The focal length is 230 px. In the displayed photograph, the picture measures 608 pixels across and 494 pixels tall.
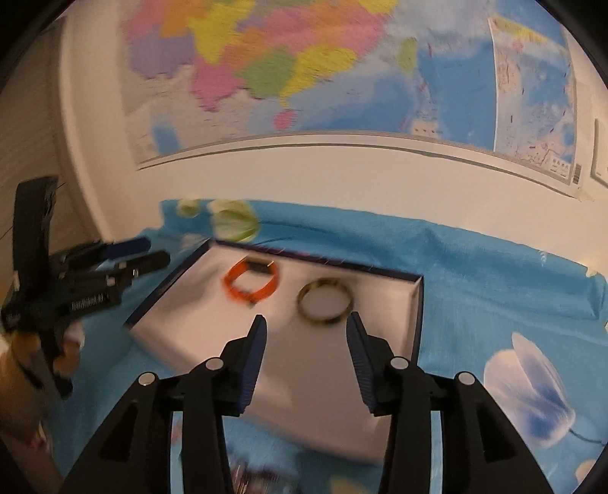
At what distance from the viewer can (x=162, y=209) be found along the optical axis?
50.9cm

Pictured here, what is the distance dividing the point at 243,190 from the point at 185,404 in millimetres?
384

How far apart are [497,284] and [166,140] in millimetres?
664

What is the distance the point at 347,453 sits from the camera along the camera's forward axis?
0.112 m

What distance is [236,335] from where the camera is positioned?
22.8 centimetres

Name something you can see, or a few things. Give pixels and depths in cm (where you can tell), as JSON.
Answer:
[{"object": "orange watch", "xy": [251, 279], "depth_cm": 29.1}, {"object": "blue cloth", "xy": [494, 285], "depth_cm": 24.0}, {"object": "mottled olive bangle", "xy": [324, 303]}, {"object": "white-lined jewelry box", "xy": [416, 304], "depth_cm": 21.3}]

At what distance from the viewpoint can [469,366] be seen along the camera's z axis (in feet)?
0.532

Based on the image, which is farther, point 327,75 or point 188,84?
point 188,84

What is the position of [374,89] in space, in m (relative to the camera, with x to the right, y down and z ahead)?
(0.080, -0.202, 0.208)

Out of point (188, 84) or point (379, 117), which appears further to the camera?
point (188, 84)

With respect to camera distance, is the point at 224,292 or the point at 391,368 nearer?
the point at 391,368

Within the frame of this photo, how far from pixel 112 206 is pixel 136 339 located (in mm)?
931

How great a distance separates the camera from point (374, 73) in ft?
0.634

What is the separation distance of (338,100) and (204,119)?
24.4 cm

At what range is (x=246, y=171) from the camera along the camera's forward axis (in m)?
0.363

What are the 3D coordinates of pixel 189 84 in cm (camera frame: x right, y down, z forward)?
(-21.0, -32.3, 28.8)

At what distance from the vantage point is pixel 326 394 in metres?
0.172

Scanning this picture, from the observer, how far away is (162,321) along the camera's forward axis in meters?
0.248
